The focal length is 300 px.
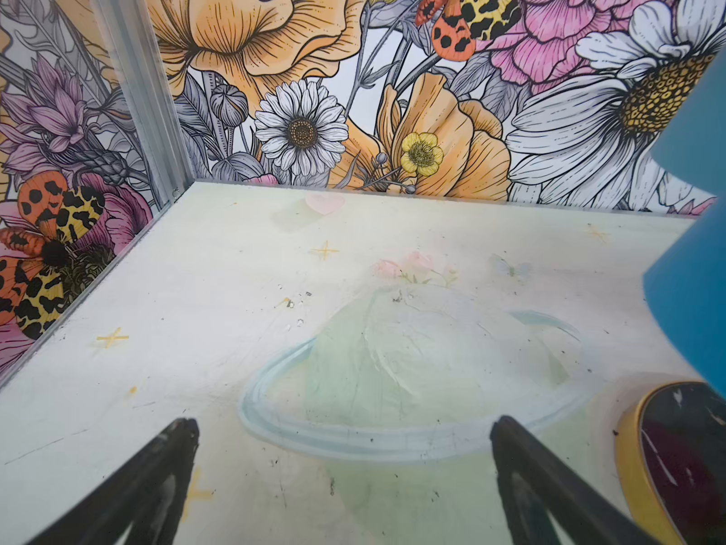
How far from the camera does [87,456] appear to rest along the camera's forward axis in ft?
0.570

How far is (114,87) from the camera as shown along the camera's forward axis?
0.331 metres

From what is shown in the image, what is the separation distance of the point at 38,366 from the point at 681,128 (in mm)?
414

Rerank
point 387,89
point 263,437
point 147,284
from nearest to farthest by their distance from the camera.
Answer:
point 263,437 → point 147,284 → point 387,89

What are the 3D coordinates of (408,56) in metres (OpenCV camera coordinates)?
(0.053, -0.239, 0.357)

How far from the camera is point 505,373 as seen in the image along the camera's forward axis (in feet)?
0.786

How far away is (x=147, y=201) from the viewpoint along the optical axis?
1.319 feet

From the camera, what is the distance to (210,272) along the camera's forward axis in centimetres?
28.9

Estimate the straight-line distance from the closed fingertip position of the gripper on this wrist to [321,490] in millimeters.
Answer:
105

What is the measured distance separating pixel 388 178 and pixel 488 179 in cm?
14.2

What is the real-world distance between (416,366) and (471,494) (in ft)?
0.258

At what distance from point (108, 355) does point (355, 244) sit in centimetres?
23.4

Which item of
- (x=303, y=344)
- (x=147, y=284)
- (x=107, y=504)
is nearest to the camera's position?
(x=107, y=504)

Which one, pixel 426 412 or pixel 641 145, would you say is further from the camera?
pixel 641 145

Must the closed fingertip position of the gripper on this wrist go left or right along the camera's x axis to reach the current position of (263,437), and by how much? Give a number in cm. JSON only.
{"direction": "left", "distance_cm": 5.6}

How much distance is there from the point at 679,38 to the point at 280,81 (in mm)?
445

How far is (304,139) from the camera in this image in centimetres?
42.1

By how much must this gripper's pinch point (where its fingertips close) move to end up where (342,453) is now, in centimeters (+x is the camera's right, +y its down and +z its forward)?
(-0.7, 5.5, 9.4)

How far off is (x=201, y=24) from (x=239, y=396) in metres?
0.389

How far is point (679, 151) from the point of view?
0.158 meters

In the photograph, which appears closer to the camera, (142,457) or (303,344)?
(142,457)

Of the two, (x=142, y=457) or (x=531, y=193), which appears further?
(x=531, y=193)

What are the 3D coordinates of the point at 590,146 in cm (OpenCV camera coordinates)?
(29.7, -15.5, 41.7)

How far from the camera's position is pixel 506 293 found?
11.91 inches

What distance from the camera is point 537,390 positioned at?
231mm

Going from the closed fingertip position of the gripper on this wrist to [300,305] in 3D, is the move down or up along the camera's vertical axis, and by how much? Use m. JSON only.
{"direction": "up", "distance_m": 0.021}

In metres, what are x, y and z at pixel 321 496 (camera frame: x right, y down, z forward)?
(-0.024, 0.116, 0.173)
